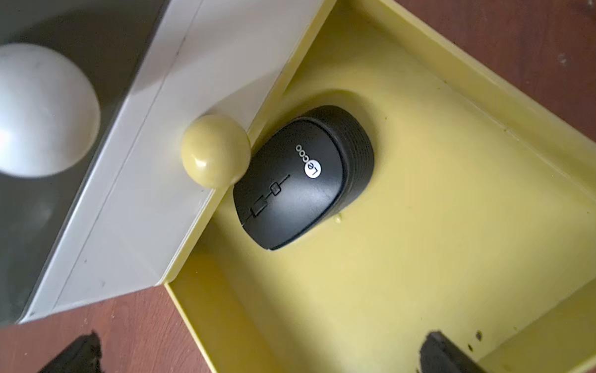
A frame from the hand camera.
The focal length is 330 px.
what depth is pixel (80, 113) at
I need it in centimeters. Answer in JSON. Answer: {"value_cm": 7.7}
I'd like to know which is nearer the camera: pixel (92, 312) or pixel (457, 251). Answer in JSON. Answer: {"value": "pixel (457, 251)"}
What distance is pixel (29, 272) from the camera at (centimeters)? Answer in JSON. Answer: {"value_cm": 11.3}
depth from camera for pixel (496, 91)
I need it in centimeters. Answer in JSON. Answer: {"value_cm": 14.4}
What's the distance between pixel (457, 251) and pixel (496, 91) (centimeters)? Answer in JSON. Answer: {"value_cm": 8.3}
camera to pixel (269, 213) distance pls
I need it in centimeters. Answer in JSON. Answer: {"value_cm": 20.6}
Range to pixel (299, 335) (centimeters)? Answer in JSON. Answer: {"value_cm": 22.8}
